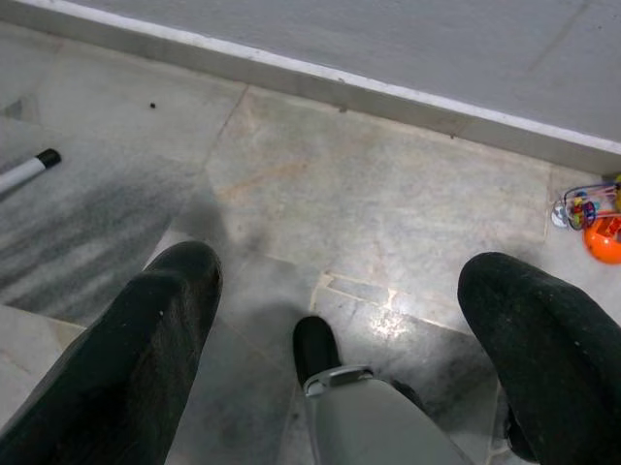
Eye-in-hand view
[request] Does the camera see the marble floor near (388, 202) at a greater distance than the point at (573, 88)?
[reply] yes
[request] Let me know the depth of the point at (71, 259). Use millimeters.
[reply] 692 millimeters
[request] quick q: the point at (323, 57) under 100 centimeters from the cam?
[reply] yes
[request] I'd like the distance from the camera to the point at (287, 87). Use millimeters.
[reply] 712 millimeters
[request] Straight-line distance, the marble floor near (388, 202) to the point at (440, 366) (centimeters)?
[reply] 28.9 centimeters
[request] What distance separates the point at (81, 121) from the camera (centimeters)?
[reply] 73.1 centimeters
